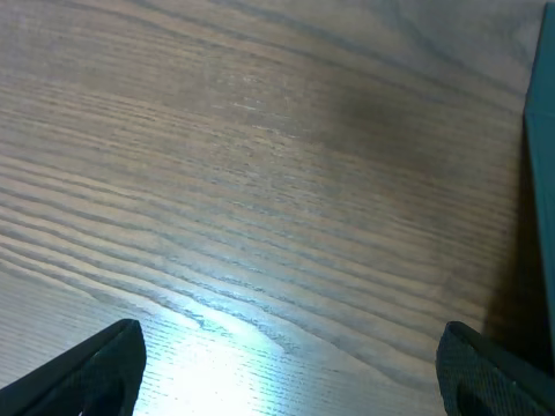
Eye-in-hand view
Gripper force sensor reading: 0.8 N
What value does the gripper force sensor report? The gripper force sensor reports 0.8 N.
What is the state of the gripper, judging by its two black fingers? Open, with fingers apart
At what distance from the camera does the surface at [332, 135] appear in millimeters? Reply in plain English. Looking through the camera, the surface at [332, 135] is about 257 millimetres away.
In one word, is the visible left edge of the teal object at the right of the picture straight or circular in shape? Straight
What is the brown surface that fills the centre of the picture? A wooden tabletop
